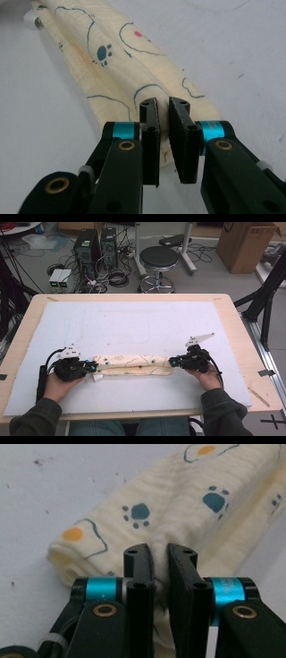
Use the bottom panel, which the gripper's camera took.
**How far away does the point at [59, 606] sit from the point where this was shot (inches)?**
5.0 in

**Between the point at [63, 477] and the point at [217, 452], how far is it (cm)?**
10.0 cm

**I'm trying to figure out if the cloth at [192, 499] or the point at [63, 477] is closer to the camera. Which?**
the cloth at [192, 499]

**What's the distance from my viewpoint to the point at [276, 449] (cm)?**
18.2 cm

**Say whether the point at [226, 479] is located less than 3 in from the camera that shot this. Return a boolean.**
false

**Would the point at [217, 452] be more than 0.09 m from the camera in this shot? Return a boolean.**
true

